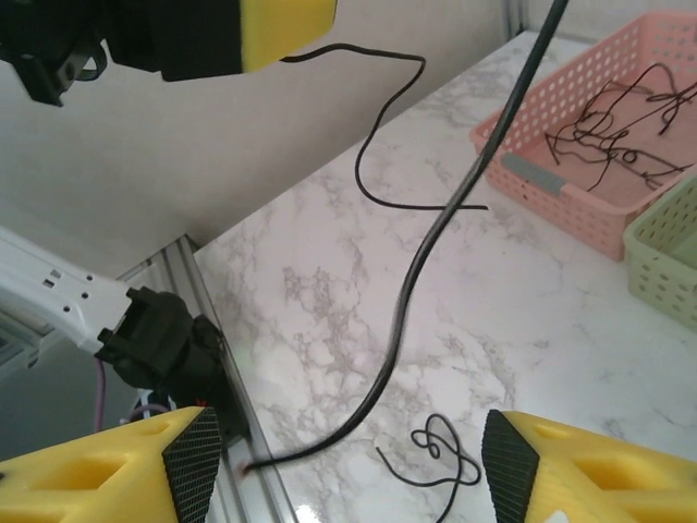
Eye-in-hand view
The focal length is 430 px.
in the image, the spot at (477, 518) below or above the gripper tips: below
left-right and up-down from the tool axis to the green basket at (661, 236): 27 cm right, then 7 cm down
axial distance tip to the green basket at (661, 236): 28 cm
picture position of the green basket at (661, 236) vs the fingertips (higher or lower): higher
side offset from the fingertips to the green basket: 27 cm right
